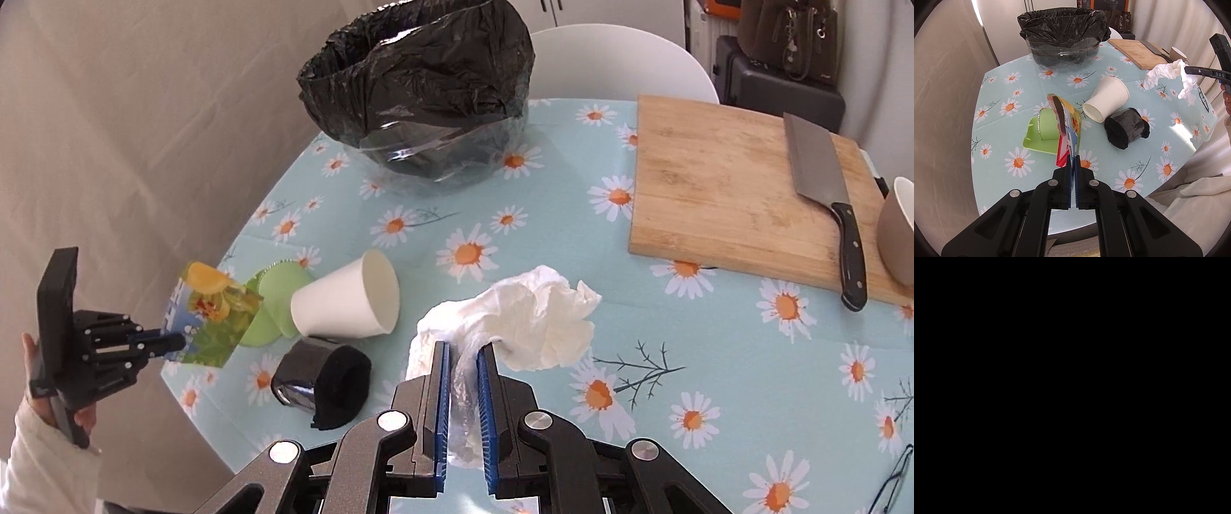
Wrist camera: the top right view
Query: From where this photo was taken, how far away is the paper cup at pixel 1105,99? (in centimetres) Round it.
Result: approximately 23 cm
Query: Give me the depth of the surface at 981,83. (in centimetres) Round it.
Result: approximately 67 cm
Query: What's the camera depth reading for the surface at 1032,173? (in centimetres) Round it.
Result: approximately 22 cm
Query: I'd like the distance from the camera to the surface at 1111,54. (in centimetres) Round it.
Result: approximately 40 cm
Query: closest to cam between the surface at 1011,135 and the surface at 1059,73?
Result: the surface at 1011,135
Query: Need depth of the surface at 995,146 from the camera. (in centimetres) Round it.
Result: approximately 25 cm
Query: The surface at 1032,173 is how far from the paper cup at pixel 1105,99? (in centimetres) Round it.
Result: approximately 20 cm
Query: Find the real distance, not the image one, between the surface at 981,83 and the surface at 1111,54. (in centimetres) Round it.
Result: approximately 88 cm
